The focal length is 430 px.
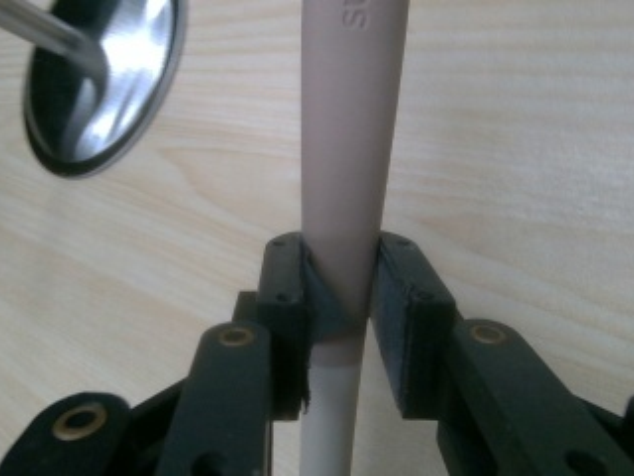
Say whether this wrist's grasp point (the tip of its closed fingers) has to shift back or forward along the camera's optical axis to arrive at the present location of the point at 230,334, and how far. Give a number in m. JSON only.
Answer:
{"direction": "back", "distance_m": 0.043}

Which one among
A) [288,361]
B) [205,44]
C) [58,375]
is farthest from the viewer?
[58,375]

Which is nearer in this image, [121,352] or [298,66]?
[298,66]

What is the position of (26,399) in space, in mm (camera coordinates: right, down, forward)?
(-188, 105, 269)

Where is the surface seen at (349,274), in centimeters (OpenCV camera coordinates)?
(0.6, 0.7, 8.8)

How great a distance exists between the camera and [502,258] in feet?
0.467

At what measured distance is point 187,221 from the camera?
211mm

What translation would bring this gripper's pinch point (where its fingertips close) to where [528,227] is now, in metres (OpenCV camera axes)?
(0.063, -0.010, 0.027)

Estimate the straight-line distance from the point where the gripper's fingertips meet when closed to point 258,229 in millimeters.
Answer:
84

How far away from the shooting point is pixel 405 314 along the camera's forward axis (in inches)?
2.95

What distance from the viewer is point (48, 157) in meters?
0.264

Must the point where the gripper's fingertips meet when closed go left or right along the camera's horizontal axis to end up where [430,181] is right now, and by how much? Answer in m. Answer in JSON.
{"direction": "right", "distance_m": 0.037}

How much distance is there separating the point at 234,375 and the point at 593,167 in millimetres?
126

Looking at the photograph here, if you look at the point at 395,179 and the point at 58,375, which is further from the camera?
the point at 58,375

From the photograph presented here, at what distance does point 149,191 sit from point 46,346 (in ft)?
0.423

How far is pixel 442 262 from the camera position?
151mm

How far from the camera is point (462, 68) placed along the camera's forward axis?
0.502ft

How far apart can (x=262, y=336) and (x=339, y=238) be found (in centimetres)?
2.5

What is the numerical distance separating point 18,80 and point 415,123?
0.302 meters

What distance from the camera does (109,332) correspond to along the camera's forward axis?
0.234 meters

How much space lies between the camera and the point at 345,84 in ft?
0.224

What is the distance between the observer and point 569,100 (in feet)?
0.448

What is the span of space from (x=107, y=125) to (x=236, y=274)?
0.122 metres

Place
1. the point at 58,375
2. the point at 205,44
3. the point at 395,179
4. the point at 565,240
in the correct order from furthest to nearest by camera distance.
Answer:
the point at 58,375 → the point at 205,44 → the point at 395,179 → the point at 565,240

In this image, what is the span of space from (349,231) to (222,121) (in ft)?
0.472

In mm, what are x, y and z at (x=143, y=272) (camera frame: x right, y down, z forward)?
(-92, 18, 224)

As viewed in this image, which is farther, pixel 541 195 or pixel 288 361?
pixel 541 195
